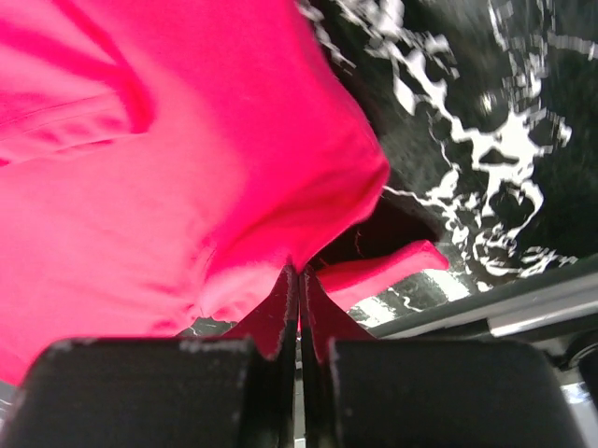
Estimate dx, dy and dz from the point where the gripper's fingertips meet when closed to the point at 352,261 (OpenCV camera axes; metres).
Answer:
(0.033, 0.002, 0.083)

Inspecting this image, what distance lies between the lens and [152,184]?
0.695 feet

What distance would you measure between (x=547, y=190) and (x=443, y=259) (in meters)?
0.061

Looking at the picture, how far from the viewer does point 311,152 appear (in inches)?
7.21

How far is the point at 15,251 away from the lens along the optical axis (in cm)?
27.8

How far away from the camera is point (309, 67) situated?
0.506 ft

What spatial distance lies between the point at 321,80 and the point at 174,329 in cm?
25.3

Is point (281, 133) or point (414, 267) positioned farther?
point (414, 267)

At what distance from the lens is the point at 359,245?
0.223 meters

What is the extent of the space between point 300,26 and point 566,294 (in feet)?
0.729

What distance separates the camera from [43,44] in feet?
0.529

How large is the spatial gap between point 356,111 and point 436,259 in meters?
0.094

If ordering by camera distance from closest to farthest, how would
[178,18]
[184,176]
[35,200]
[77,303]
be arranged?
[178,18] < [184,176] < [35,200] < [77,303]

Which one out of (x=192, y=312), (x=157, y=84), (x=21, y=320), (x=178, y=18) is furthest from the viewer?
(x=21, y=320)

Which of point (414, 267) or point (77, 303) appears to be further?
point (77, 303)

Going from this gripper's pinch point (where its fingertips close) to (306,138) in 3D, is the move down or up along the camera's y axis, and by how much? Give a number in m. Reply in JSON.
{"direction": "up", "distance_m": 0.063}

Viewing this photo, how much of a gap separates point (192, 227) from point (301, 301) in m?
0.144

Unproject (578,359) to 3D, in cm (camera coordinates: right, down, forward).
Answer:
(18.0, 8.6, 23.5)

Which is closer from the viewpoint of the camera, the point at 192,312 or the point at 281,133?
the point at 281,133

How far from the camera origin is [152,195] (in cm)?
21.8

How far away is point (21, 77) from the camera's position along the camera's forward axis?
17.0cm

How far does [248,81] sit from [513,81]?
112 mm

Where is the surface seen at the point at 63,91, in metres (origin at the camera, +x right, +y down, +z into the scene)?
(-0.114, -0.065, 0.172)

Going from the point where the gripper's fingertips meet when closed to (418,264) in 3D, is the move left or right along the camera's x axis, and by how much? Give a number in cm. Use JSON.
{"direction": "right", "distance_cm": 6.7}

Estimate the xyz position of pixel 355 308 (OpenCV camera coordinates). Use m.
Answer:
(0.038, 0.058, 0.266)

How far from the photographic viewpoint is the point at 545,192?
0.591 feet

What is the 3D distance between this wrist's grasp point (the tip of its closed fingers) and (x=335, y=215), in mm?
57
